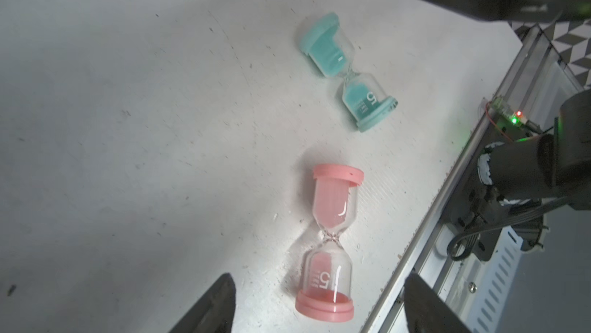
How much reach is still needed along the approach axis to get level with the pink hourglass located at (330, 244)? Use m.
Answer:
0.078
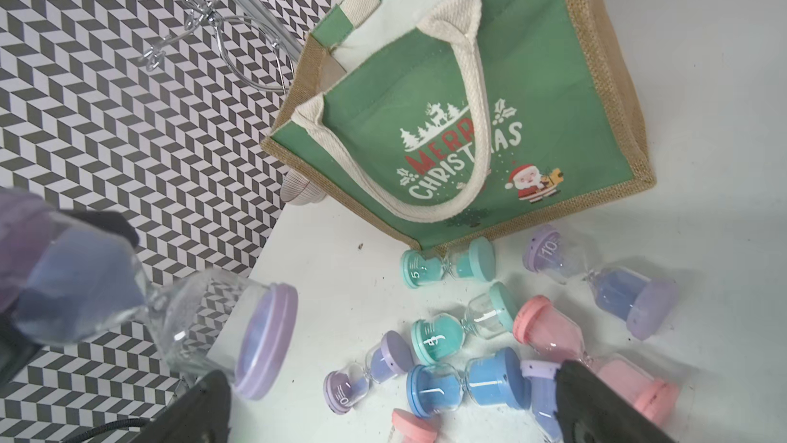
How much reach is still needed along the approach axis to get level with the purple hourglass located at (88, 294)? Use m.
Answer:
0.010
